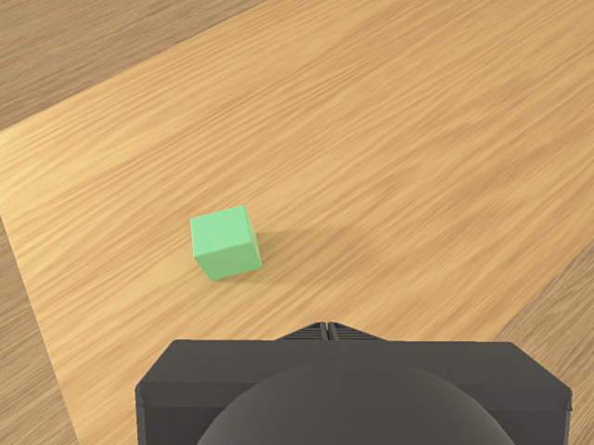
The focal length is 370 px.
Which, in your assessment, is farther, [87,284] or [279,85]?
[279,85]

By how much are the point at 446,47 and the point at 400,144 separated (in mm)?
235

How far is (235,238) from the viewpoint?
377mm

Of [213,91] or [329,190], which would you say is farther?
[213,91]

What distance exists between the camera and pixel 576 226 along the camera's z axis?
16.02 inches

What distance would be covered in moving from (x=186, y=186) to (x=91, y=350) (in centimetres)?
22.5

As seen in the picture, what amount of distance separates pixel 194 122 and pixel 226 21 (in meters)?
0.290

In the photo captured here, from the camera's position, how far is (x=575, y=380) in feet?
3.647

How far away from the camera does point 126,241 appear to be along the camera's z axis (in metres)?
0.464

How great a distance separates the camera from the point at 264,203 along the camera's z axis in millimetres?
473

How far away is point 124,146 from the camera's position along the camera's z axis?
56.3cm

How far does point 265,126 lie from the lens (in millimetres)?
552

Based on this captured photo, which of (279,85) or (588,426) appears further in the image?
(588,426)

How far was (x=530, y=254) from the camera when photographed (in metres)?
0.395

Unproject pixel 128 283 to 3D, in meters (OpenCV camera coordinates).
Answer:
(-0.195, 0.070, 0.430)

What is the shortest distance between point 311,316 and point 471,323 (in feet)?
0.514

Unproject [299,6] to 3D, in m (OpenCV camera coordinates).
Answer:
(0.005, -0.427, 0.734)
